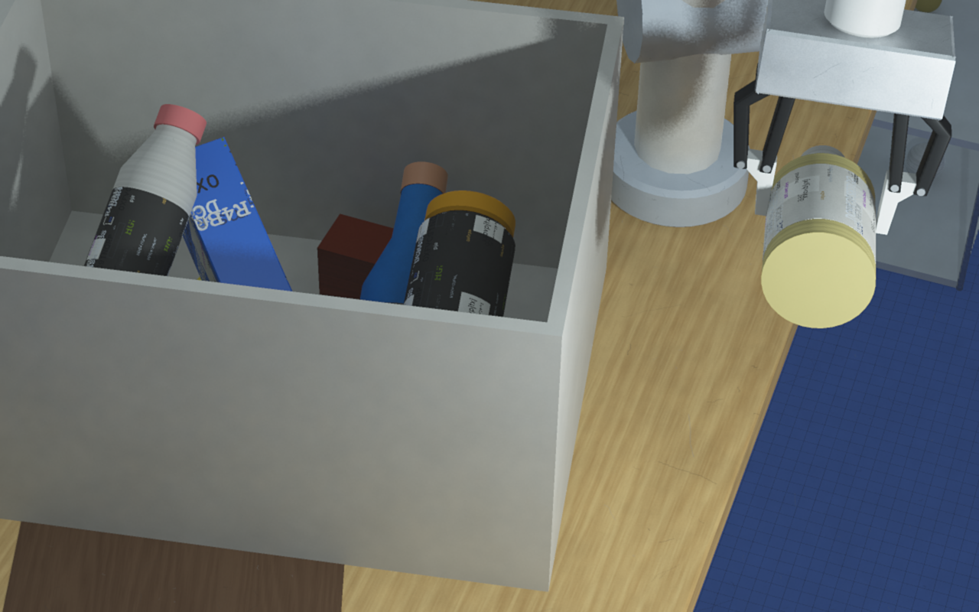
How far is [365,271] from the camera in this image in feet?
5.01

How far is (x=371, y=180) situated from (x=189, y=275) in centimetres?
14.6

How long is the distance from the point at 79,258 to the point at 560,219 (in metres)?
0.34

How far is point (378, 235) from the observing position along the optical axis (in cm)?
154.1

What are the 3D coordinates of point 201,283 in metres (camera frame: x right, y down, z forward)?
(-0.162, -0.013, 1.257)

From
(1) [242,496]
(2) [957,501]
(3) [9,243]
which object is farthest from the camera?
(2) [957,501]

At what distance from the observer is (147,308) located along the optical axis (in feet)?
4.16

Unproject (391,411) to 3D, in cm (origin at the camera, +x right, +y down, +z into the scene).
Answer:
(-5.7, 6.1, 129.3)

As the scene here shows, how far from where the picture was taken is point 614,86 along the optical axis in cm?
143.3

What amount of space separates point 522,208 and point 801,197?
0.33 metres

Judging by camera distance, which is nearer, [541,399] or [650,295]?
[541,399]

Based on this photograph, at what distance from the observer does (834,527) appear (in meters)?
2.60

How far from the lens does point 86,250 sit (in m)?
1.60

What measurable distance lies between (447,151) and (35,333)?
0.36 meters

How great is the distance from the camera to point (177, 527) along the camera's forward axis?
1.40m

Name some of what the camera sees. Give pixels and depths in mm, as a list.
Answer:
- block [349,255]: 1525 mm

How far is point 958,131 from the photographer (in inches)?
108.60
